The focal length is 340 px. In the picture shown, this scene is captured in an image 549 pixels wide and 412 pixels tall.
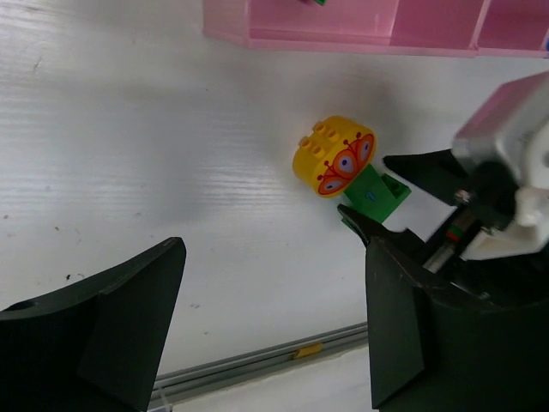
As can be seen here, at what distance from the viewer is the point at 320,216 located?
0.316 m

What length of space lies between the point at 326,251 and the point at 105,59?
251 mm

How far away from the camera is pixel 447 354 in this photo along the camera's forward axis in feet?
0.215

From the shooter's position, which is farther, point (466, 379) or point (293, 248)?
point (293, 248)

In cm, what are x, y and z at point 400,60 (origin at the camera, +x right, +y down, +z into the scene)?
(10.2, -12.0, 27.1)

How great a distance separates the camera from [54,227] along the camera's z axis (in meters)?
0.215

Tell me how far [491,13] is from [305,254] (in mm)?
249

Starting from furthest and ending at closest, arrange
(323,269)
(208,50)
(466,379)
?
(323,269), (208,50), (466,379)

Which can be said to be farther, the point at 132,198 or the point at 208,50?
the point at 132,198

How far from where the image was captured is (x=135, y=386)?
102 millimetres

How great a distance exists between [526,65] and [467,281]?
0.925 feet

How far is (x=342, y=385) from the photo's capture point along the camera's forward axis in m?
0.498

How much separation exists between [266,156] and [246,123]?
0.032 meters

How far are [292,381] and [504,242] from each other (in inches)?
13.28

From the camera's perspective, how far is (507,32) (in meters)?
0.249

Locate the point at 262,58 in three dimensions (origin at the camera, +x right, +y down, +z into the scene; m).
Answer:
(-0.008, -0.100, 0.222)

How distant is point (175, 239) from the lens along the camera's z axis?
5.47 inches

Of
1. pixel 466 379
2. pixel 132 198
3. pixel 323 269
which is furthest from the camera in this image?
pixel 323 269

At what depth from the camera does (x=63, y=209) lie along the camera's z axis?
0.212 meters

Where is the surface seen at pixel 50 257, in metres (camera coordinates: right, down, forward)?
(-0.150, 0.033, 0.223)

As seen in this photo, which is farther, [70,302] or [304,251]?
[304,251]

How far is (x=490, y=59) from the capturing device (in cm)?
31.6
